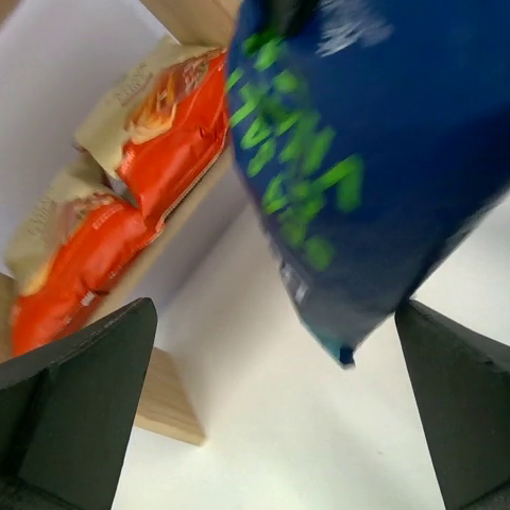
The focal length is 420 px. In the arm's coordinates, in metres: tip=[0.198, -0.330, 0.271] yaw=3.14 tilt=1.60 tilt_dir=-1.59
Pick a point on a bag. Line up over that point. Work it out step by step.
Bag: pixel (156, 130)
Going straight down, the gripper lands at: (494, 476)
Offset right in the image ≈ -0.147 m
Offset up in the image ≈ 0.269 m
Image right, in the arm's axes = (cos(yaw), sin(yaw)) = (cos(3.14), sin(3.14)) = (-1.000, 0.002)
Image up, in the arm's axes = (-sin(yaw), cos(yaw)) = (-0.002, -1.000)
Move = offset right × image right + offset up × image up = -0.147 × (-1.000, 0.002) + 0.269 × (-0.002, -1.000) = (0.146, -0.269) m
Target = tip + move = (0.198, -0.330) + (0.146, -0.269) = (0.344, -0.599) m
Distance to move = √(0.146² + (-0.269)²) = 0.306 m
Lined up to begin with (within 0.02 m)? 0.306 ≥ 0.02, so no
